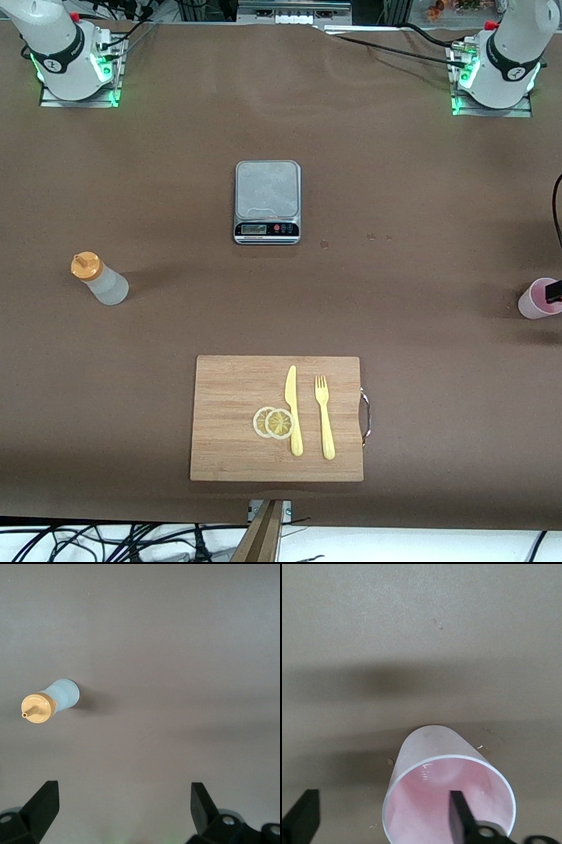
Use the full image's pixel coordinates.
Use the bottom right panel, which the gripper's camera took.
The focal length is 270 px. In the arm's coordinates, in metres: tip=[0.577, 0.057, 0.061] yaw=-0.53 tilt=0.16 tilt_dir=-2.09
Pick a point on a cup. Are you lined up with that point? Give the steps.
Cup: pixel (430, 751)
Going straight down, the gripper lands at: (384, 800)
Offset right in the picture ≈ 0.027 m
Offset up in the picture ≈ 0.032 m
Picture right, in the arm's axes = (cos(yaw), sin(yaw)) = (cos(-0.53), sin(-0.53)) = (0.863, -0.506)
Picture up, in the arm's axes = (-sin(yaw), cos(yaw)) = (0.506, 0.863)
Move = offset right × picture right + offset up × picture up = 0.027 × (0.863, -0.506) + 0.032 × (0.506, 0.863) = (0.039, 0.014) m
Goal = tip + move = (0.577, 0.057) + (0.039, 0.014) = (0.616, 0.071) m
Distance to move = √(0.039² + 0.014²) = 0.041 m
Lined up (within 0.02 m)? 0.041 ≥ 0.02, so no
